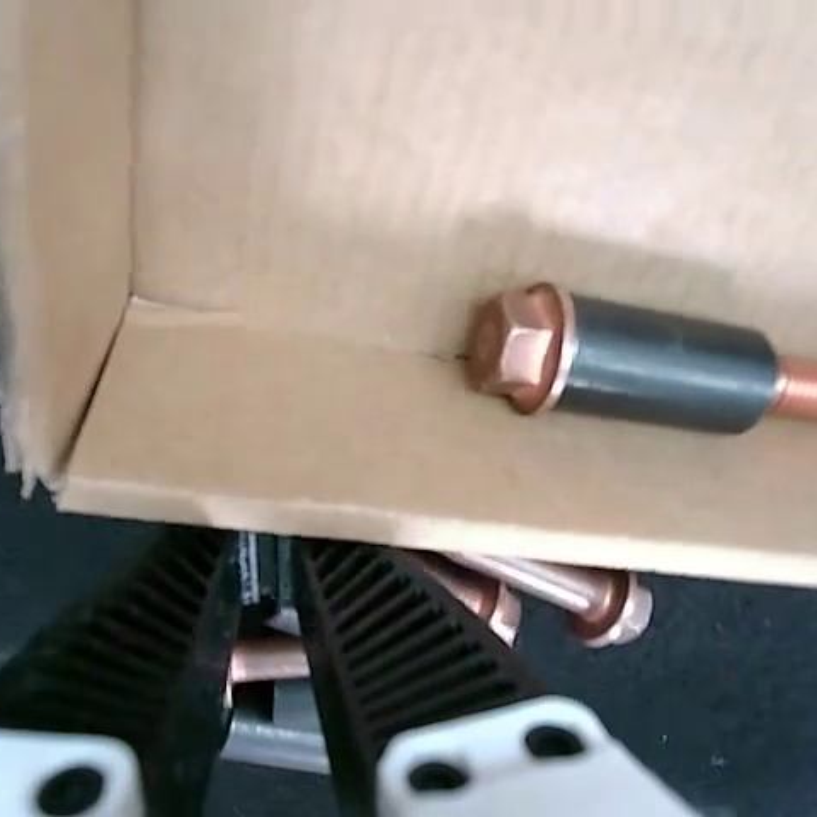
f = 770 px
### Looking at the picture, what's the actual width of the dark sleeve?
0.7 inches.

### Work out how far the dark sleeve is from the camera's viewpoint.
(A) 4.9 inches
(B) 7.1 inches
A

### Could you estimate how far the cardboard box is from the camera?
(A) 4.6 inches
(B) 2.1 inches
A

